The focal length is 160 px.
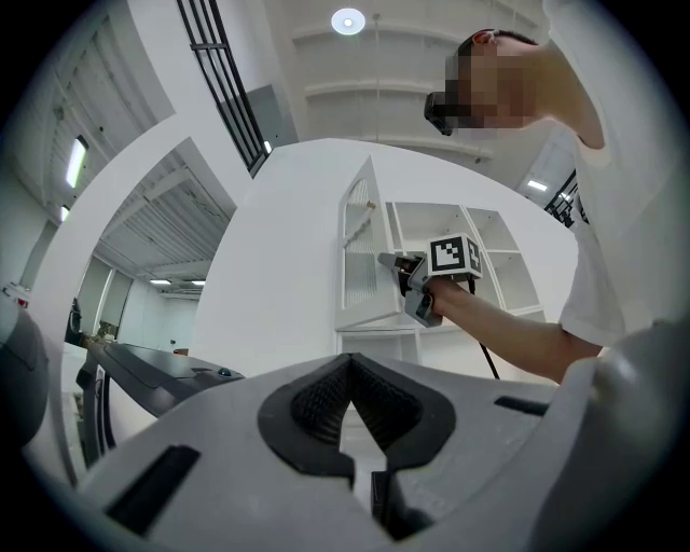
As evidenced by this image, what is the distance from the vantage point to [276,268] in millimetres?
965

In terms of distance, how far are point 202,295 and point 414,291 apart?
1.336 metres

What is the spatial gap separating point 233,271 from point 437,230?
1406 millimetres

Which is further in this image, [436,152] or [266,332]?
[436,152]

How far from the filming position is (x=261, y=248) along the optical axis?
105.6 cm

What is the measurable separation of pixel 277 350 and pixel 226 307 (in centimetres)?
45.7

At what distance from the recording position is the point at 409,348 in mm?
575

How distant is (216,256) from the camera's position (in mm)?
1089

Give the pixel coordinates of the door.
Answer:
(361, 259)

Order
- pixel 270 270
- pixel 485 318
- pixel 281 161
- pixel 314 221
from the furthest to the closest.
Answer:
1. pixel 281 161
2. pixel 314 221
3. pixel 270 270
4. pixel 485 318

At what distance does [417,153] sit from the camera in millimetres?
1534

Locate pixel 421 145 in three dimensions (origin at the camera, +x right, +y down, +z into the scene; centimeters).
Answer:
(222.5, -386.0, 383.7)

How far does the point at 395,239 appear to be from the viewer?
704mm

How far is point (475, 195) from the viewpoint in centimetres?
116.1

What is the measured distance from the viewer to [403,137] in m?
3.689

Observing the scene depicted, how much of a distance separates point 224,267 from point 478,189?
229.5 centimetres

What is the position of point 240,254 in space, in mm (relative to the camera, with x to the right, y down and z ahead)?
(-760, -141, 1055)

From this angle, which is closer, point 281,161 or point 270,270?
point 270,270
